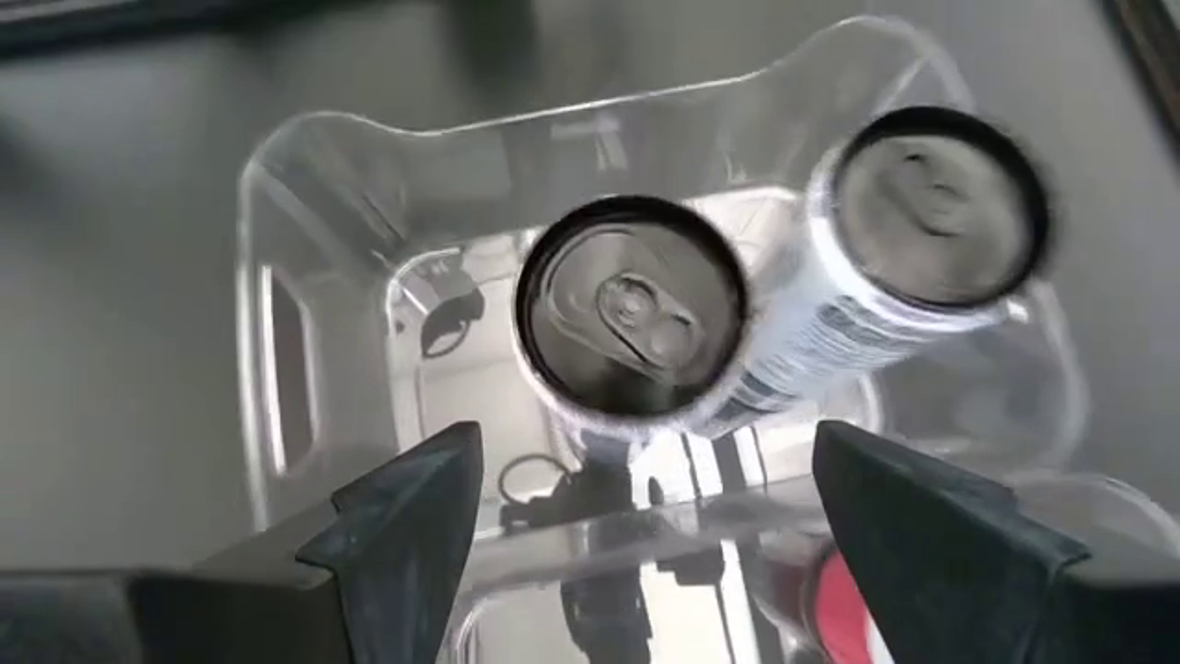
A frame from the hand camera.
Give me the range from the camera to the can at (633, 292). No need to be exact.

The camera is 6 in from the can at (633, 292).

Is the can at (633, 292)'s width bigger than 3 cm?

yes

